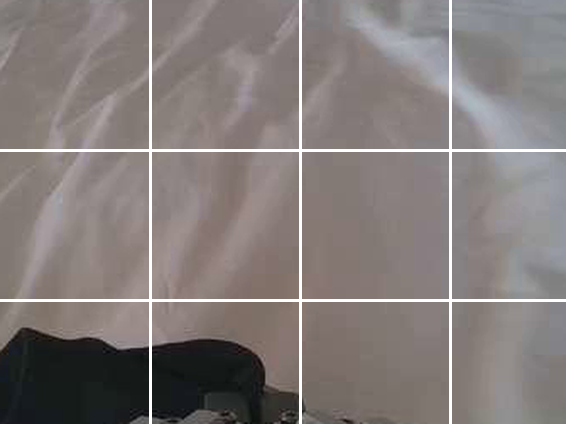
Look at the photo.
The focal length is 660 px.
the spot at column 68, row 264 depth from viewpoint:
35.2 cm
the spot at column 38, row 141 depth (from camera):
51.3 cm
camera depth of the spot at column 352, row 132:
41.4 cm
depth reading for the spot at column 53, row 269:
35.3 cm
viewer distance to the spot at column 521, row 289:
28.3 cm
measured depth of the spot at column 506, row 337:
26.3 cm
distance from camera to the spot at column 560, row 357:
25.1 cm
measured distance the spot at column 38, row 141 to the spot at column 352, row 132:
25.6 cm
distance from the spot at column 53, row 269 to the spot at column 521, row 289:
23.5 cm
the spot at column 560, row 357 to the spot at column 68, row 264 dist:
24.3 cm
